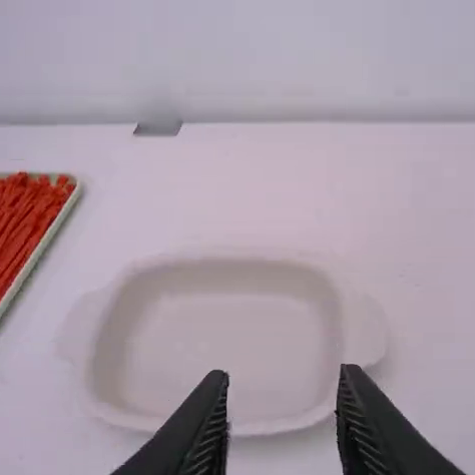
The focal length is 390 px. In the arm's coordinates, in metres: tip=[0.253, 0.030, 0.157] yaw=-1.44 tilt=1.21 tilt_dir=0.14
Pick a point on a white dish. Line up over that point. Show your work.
White dish: at (276, 321)
Going straight down, the gripper lands: below the picture
Gap right in the picture ≈ -0.017 m
Gap up in the picture ≈ 0.140 m
Picture right, in the arm's axes = (cos(yaw), sin(yaw)) = (cos(-1.44), sin(-1.44)) = (0.130, -0.991)
Picture up, in the arm's axes = (-sin(yaw), cos(yaw)) = (0.991, 0.130)
Move = gap right × picture right + gap up × picture up = -0.017 × (0.130, -0.991) + 0.140 × (0.991, 0.130) = (0.137, 0.035) m
Target = tip + move = (0.253, 0.030) + (0.137, 0.035) = (0.390, 0.065) m
Length of the move = √(0.137² + 0.035²) = 0.141 m
Lined up to begin with (within 0.02 m)? 0.141 ≥ 0.02, so no
